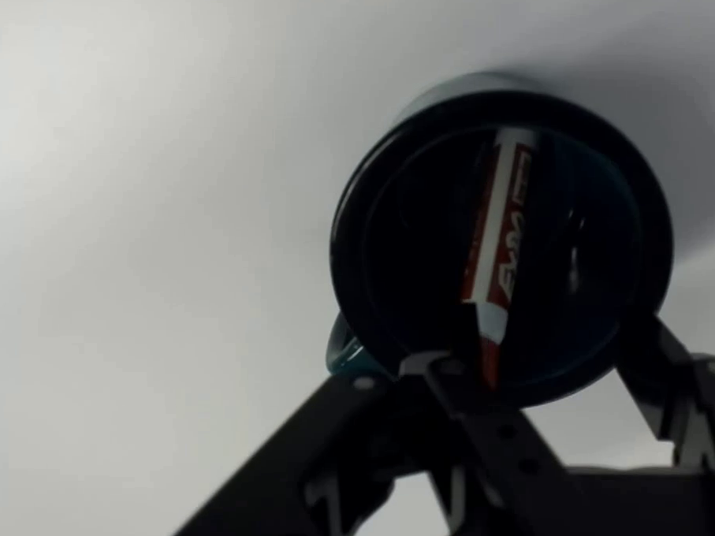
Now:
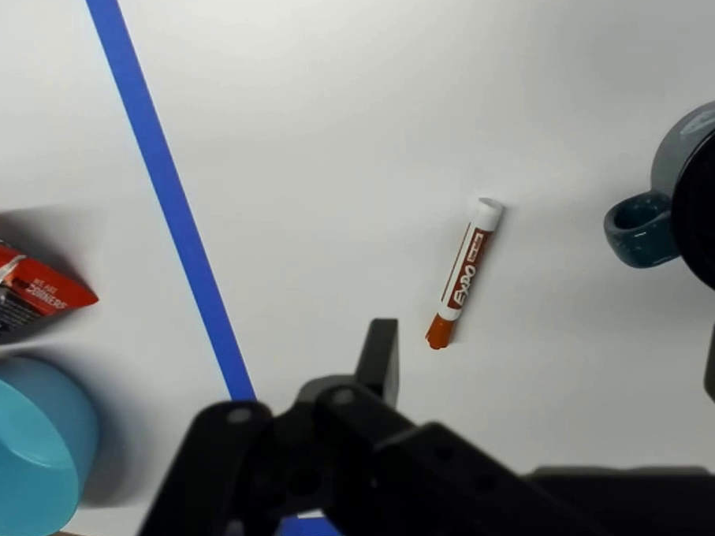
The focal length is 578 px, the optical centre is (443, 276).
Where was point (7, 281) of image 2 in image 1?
out of view
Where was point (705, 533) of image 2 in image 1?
on the gripper
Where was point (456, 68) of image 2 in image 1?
[27, 185]
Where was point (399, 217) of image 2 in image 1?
[79, 389]
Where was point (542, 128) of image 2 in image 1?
[187, 221]
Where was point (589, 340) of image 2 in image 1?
hidden
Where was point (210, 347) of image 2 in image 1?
out of view
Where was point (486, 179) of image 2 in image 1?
[157, 308]
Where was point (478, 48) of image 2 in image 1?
[40, 149]
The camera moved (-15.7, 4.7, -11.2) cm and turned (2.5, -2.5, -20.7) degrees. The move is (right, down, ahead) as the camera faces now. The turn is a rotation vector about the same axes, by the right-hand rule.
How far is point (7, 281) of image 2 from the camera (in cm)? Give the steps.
In image 1: out of view, so can't triangulate
Depth: about 44.5 cm
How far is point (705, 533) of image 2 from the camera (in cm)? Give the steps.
In image 1: it moves with the camera, so can't triangulate
Depth: about 8.4 cm
